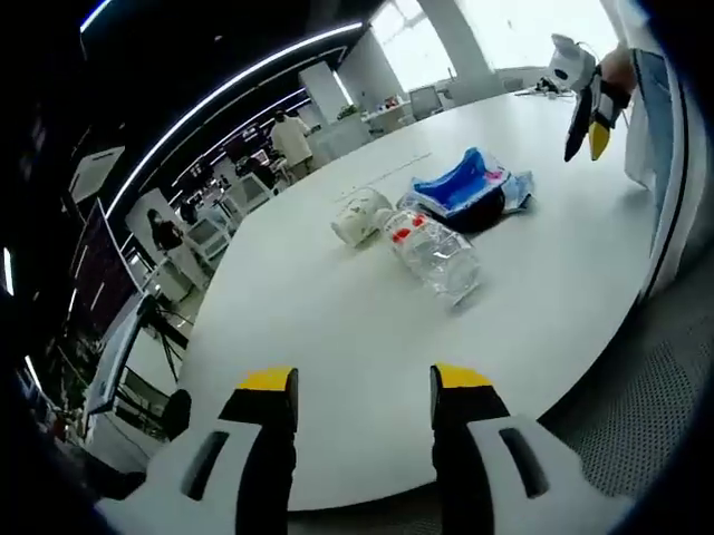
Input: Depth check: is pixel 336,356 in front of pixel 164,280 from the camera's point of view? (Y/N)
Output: Y
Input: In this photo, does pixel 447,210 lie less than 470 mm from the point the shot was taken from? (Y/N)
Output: Y
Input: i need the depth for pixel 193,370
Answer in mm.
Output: 323 mm
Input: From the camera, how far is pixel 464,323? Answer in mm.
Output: 194 mm
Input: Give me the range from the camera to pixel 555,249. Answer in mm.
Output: 194 mm
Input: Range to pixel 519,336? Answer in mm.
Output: 159 mm
